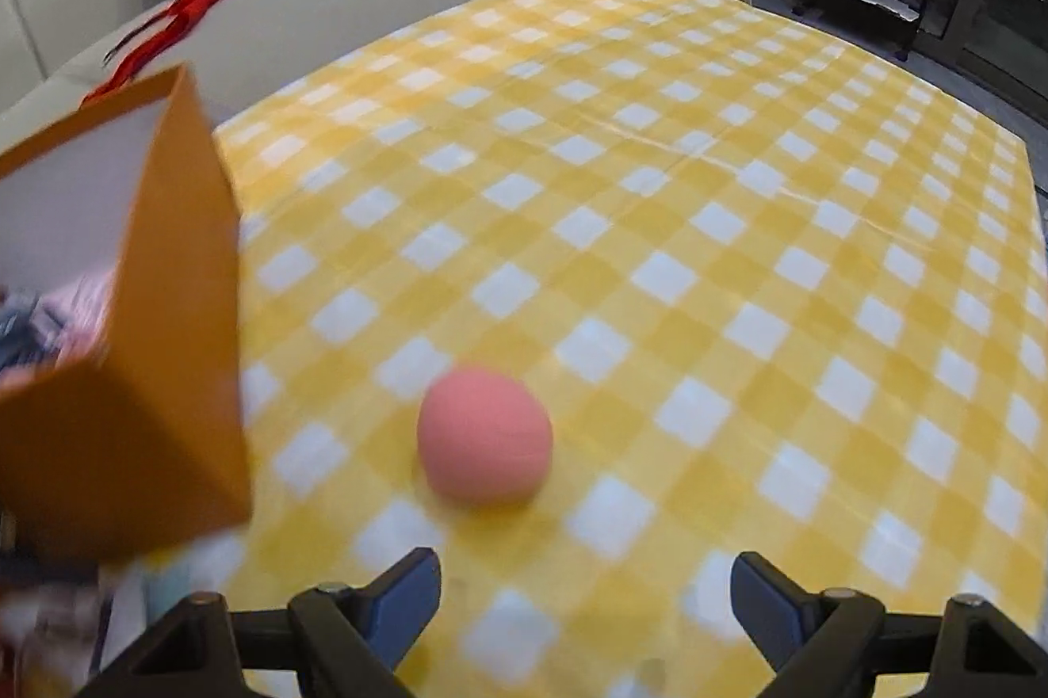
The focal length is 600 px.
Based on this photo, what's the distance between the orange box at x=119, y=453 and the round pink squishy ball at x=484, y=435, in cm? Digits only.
12.9
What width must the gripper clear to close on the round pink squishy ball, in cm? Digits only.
5.0
